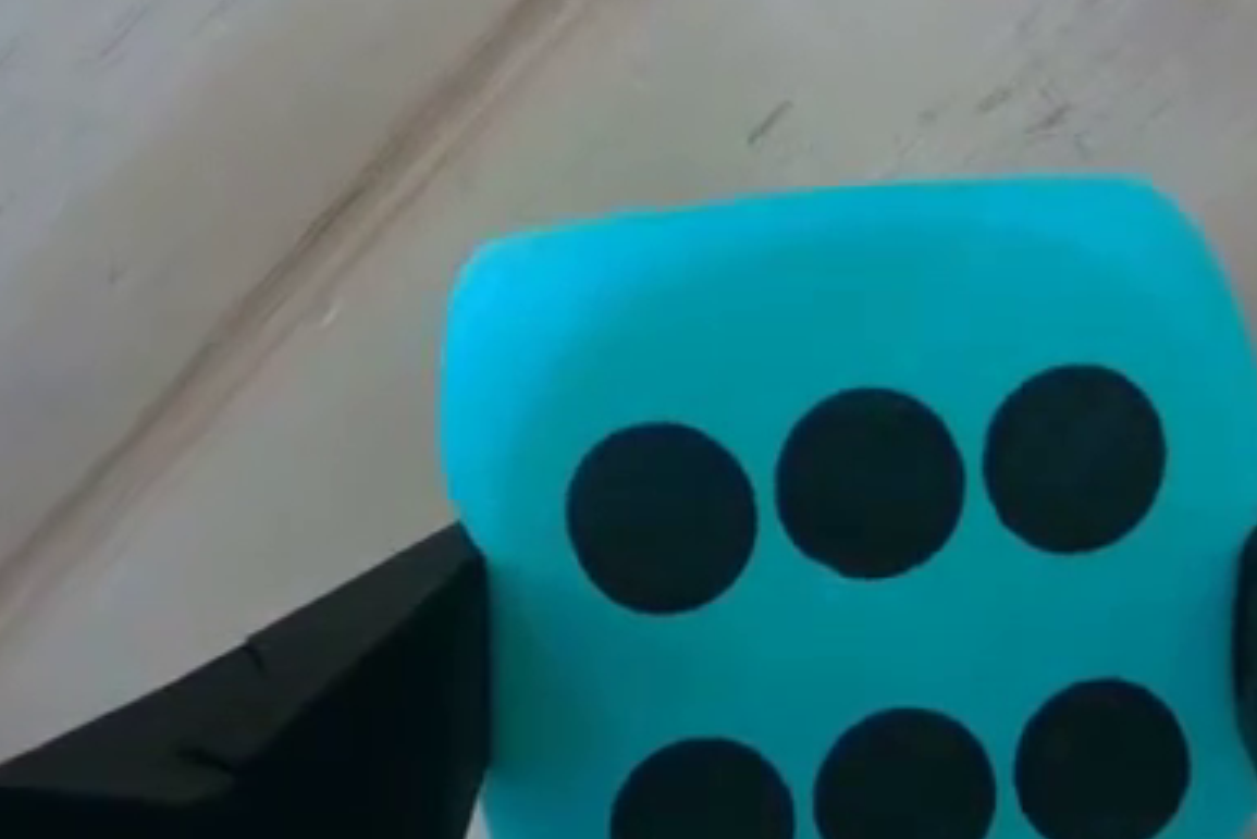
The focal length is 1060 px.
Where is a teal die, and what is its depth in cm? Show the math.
Location: (860, 442)
Opposite edges: (491, 574), (1235, 555)
Size in pixels = sqrt((1235 - 491)^2 + (574 - 555)^2) = 744 px
True size ≈ 6.8 cm
Distance = focal length * true size / size in pixels = 1060 * 6.8 / 744 = 9.7 cm
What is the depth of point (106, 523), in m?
0.171
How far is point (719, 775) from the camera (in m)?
0.094
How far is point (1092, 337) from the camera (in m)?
0.093
